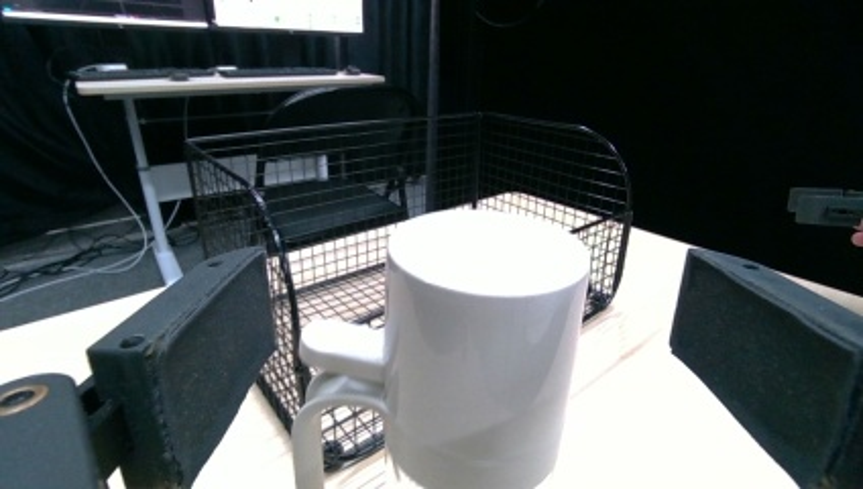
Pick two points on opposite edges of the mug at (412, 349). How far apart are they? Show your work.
Actual size ≈ 8.3 cm
Endpoints: (300, 349), (574, 349)
Size in the image = 574 − 300 = 274 px
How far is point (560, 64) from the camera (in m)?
1.39
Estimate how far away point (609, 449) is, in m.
0.28
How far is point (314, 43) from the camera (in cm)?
200.6
